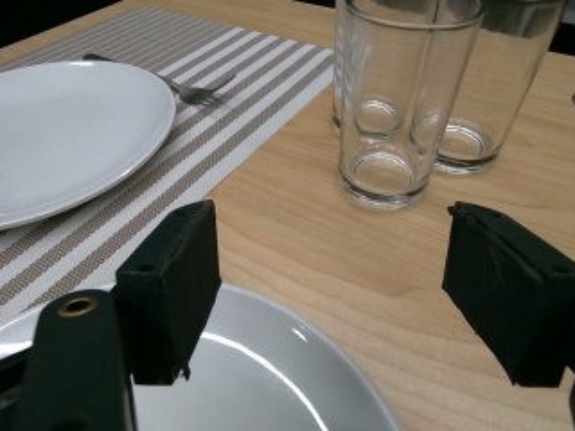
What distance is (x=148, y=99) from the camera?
0.311 m

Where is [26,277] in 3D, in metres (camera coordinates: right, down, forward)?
(-0.139, 0.033, 0.212)

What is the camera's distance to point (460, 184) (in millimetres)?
249

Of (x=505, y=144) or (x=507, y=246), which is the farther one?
(x=505, y=144)

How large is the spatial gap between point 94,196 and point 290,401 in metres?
0.161

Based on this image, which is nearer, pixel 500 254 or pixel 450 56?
pixel 500 254

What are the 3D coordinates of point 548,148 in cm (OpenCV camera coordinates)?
(18.7, -4.8, 27.2)

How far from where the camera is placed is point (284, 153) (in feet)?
0.912

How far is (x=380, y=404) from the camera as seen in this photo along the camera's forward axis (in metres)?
0.137

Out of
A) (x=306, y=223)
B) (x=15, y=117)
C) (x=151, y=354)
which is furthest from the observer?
(x=15, y=117)

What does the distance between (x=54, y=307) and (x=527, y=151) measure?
297mm

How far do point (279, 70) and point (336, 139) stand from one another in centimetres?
11.9

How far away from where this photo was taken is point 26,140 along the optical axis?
29.3cm

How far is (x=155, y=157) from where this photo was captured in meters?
0.280

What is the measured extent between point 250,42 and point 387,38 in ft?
0.921

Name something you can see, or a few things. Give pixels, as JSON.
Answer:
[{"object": "glasses", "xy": [406, 99]}]

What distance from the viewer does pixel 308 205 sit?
0.241 m

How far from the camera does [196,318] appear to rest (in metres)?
0.085
